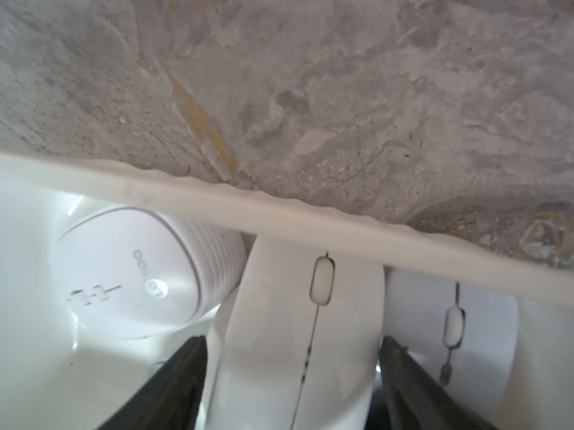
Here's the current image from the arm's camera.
**Question:** Find the distance between the spot at [57, 74] and the camera. (in centimetres) Reply in plain English.
**Answer:** The range from the camera to the spot at [57, 74] is 11.5 cm.

**Question:** how far away is the spot at [57, 74] from the spot at [10, 321]
(in centimetres) Reply in plain English.
**Answer:** The segment joining the spot at [10, 321] and the spot at [57, 74] has a length of 11.0 cm.

**Question:** The spot at [203, 238] and the spot at [336, 201]: distance (centimetres)? Reply in plain English.
**Answer:** The spot at [336, 201] lies at a distance from the spot at [203, 238] of about 6.0 cm.

**Question:** Let me know the depth of the spot at [371, 196]. (in centimetres) Reply in plain English.
**Answer:** Measured from the camera, the spot at [371, 196] is 11.0 cm away.

